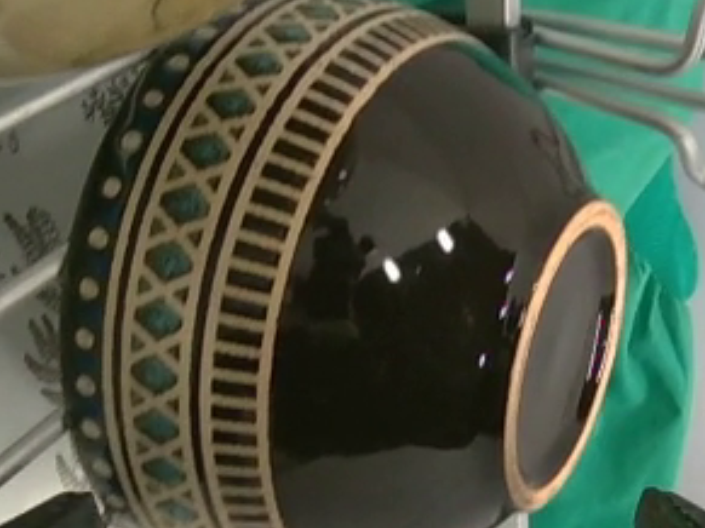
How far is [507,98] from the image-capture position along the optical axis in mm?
153

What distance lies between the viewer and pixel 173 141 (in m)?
0.134

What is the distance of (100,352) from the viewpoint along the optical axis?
0.134 metres

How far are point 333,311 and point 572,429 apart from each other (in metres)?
0.060

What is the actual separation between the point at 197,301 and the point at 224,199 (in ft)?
0.046

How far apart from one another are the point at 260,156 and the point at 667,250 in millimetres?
295

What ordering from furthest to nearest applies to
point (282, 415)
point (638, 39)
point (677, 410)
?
point (677, 410), point (638, 39), point (282, 415)

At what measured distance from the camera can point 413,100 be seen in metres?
0.140

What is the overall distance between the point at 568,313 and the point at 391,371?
0.121 ft

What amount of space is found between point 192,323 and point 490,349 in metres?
0.041

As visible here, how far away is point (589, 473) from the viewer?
37.5 cm

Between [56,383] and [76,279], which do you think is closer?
[76,279]

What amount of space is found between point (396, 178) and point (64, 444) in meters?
0.113

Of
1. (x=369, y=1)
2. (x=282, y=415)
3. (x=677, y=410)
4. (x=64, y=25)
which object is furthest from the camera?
(x=677, y=410)

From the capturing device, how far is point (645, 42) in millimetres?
196

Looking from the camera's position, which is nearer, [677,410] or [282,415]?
[282,415]

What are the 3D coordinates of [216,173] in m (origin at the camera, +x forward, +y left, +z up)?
(0.130, 0.018, 0.012)

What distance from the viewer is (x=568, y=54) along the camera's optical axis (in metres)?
0.204

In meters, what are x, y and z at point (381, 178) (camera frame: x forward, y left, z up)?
(0.132, -0.004, 0.011)

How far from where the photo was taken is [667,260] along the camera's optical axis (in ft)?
1.280

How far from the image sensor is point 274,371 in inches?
5.02

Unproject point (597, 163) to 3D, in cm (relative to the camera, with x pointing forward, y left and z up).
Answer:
(25.7, -6.5, 2.6)

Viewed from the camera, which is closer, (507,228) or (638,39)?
(507,228)
